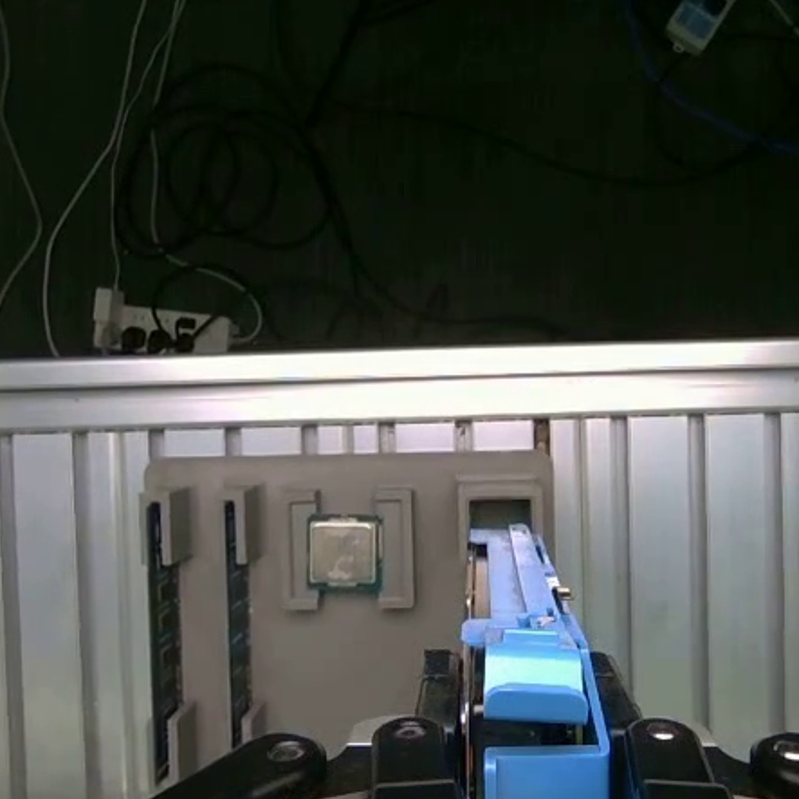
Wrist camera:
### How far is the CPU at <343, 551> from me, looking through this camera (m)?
0.35 meters.

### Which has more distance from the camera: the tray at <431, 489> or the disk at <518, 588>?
The tray.

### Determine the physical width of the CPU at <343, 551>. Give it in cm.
4 centimeters.

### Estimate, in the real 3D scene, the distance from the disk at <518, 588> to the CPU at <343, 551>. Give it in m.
0.18 meters.

